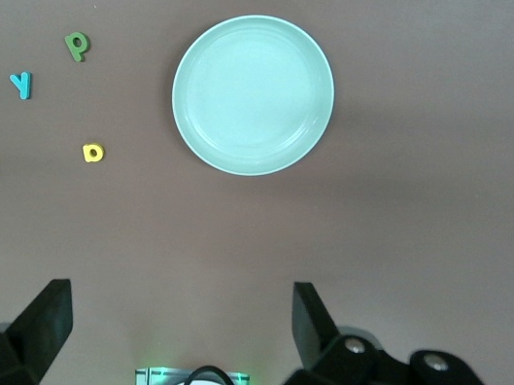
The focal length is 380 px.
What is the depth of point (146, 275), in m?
0.579
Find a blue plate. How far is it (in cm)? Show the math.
Location: (252, 97)
Endpoints: (195, 152), (310, 38)
Size in the image = √((310 − 195)² + (152 − 38)²) = 162 px
Physical size ≈ 19.7 cm
Distance from the camera = focal length × physical size ÷ size in the image = 380 × 19.7 ÷ 162 = 46.2 cm
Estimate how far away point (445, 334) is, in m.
0.615
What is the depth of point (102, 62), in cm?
47.0
